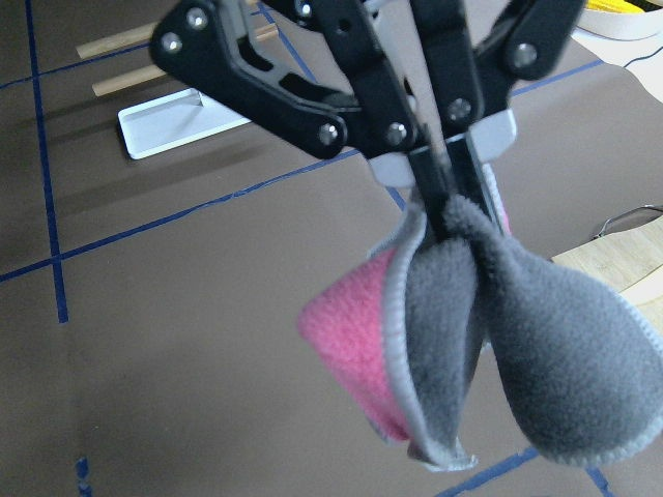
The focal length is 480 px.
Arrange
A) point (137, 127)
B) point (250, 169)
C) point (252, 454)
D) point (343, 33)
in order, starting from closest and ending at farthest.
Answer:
point (343, 33) < point (252, 454) < point (250, 169) < point (137, 127)

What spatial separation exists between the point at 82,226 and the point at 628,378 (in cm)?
59.9

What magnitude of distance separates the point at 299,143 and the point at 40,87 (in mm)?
805

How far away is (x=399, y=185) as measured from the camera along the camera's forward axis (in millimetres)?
150

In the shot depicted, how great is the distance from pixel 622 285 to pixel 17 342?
2.036ft

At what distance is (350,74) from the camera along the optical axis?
127mm

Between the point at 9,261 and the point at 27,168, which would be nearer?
the point at 9,261

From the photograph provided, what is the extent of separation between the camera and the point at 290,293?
1.677 ft

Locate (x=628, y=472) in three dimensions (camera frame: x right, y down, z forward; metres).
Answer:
(0.243, 0.186, 0.391)

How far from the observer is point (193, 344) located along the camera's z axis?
1.594ft

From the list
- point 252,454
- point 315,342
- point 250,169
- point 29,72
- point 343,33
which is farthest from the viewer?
point 29,72

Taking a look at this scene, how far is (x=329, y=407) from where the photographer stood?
0.44 m

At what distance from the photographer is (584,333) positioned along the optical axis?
14.7cm

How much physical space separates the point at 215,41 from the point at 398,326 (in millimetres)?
92

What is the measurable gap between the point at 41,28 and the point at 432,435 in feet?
3.38

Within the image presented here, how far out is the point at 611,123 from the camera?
24.81 inches

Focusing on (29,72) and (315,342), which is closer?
(315,342)

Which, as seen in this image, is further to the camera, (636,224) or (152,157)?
(152,157)

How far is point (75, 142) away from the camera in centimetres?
68.1

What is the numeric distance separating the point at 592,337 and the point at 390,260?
0.07 metres

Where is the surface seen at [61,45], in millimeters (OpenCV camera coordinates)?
(-475, -354, 836)

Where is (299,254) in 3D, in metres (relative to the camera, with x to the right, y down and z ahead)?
(-0.037, 0.008, 0.540)

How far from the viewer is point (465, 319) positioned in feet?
0.48
